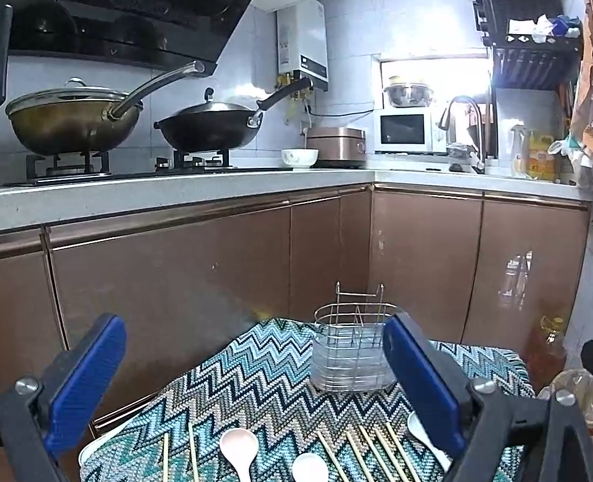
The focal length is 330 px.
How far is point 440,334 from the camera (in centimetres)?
125.8

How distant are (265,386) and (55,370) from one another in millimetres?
499

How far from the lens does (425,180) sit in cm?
119.2

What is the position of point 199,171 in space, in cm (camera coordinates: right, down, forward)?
(-22.2, -16.1, 73.3)

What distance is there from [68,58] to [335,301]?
1185mm

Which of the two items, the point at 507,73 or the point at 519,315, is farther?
the point at 507,73

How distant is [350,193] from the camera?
3.693 feet

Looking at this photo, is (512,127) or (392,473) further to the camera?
(512,127)

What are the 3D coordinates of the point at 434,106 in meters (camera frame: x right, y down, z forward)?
(0.781, -0.718, 1.612)

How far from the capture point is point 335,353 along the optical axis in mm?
492

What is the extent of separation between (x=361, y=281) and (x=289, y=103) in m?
1.04

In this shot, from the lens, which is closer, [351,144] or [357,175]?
[357,175]

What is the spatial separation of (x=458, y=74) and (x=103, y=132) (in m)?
1.76

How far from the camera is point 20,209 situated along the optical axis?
0.29m

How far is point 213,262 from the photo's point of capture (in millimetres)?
606

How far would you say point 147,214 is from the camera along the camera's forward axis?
46.6 cm

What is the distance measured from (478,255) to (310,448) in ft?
3.34

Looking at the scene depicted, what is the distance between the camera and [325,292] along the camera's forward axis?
3.444 ft

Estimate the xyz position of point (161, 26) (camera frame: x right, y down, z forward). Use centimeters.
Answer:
(-41.9, -69.6, 84.6)

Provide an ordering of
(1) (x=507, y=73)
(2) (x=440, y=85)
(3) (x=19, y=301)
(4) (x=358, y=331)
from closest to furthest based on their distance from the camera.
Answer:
(3) (x=19, y=301)
(4) (x=358, y=331)
(1) (x=507, y=73)
(2) (x=440, y=85)

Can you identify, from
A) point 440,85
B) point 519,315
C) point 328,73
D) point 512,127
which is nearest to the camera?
point 519,315

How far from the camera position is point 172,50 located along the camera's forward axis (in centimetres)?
95.9

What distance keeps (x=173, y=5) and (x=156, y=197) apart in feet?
2.50
